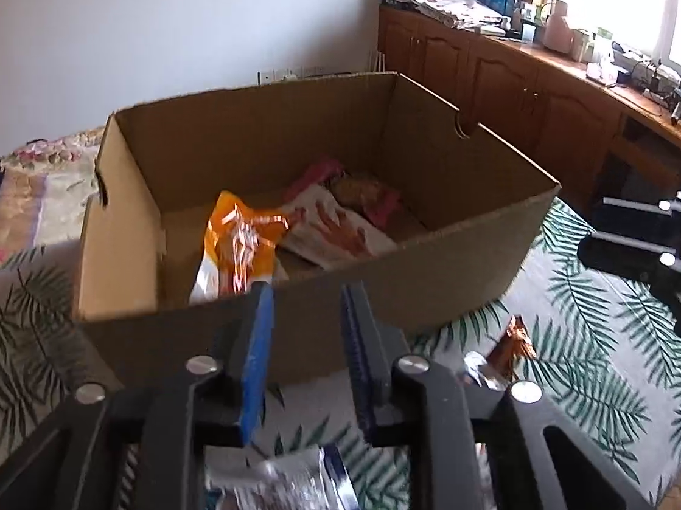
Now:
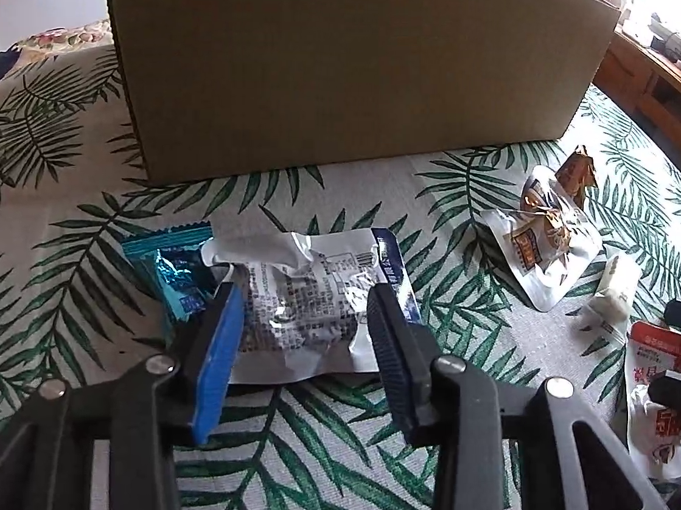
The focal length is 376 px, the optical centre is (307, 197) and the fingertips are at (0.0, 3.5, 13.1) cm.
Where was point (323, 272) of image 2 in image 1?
[284, 491]
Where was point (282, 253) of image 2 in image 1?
[255, 479]
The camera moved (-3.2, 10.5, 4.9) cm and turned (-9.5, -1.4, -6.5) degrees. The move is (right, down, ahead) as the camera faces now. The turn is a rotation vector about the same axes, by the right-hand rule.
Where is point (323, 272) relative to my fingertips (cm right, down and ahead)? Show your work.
Same point in image 1: (284, 491)
Lens distortion: too large to triangulate
Depth ≈ 13.9 cm
Right of the camera = (x − centre x) × depth ÷ focal length = (323 − 307) × 13.9 ÷ 376 = 0.6 cm
Down from the camera = (y − centre y) × depth ÷ focal length = (272 − 197) × 13.9 ÷ 376 = 2.8 cm
From the fingertips = (right, down, depth) − fingertips = (0.6, 2.8, 13.9) − (0.0, 3.5, 13.1) = (0.6, -0.7, 0.8) cm
Between the fingers? maybe
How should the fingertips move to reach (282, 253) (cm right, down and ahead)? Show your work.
Same point in image 1: (255, 479)
Lens distortion: too large to triangulate
Depth ≈ 14.3 cm
Right of the camera = (x − centre x) × depth ÷ focal length = (282 − 307) × 14.3 ÷ 376 = -1.0 cm
Down from the camera = (y − centre y) × depth ÷ focal length = (253 − 197) × 14.3 ÷ 376 = 2.1 cm
From the fingertips = (right, down, depth) − fingertips = (-1.0, 2.1, 14.3) − (0.0, 3.5, 13.1) = (-1.0, -1.4, 1.2) cm
Between the fingers? no
